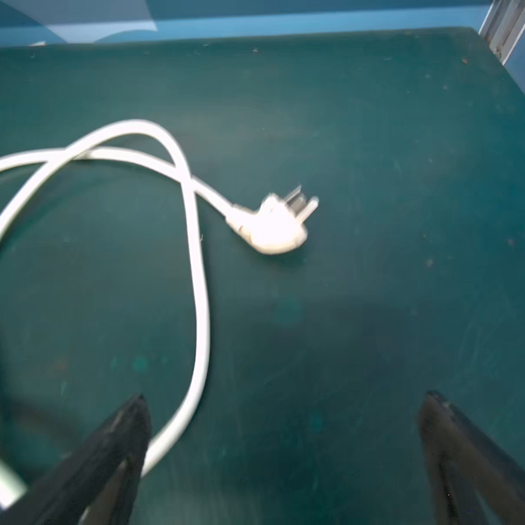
Question: What is the vertical displacement of the plug at pixel (274,225) from the gripper axis in the tool frame? (in metres) Tell me briefly.
Answer: Target offset 0.017 metres up.

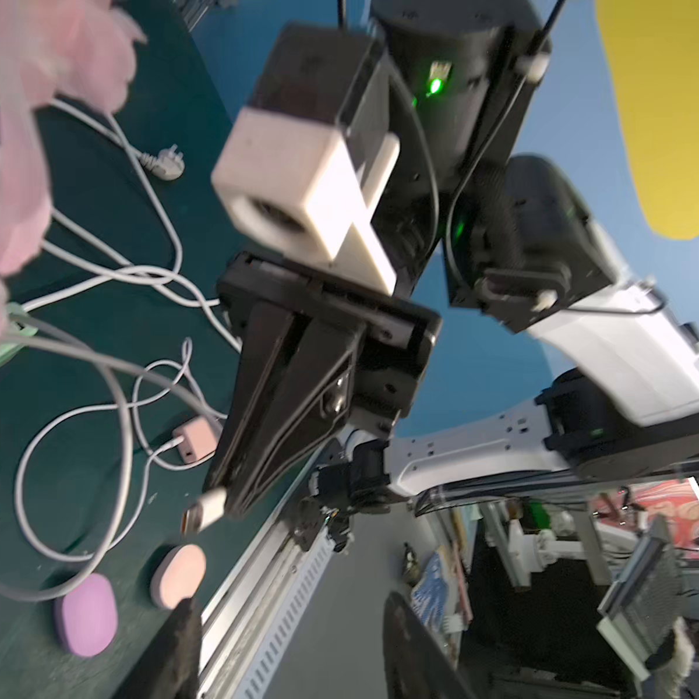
Question: What is the vertical displacement of the purple case at pixel (85,615) from the gripper axis in the tool frame? (in metres) Tell me briefly.
Answer: Target offset 0.218 metres down.

